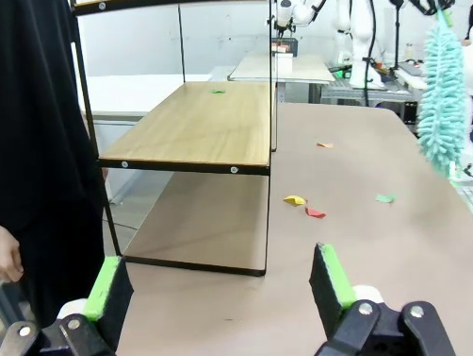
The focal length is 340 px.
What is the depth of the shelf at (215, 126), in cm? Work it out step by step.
Real size ≈ 19.4 cm
Endpoints: (135, 122), (271, 129)
Apparent size = √((271 - 135)² + (129 - 122)²) = 136 px
Depth = focal length · real size / apparent size = 340 · 19.4 / 136 = 48.5 cm
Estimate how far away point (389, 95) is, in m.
1.883
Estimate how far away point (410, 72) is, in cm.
212.6
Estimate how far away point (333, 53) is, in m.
3.020
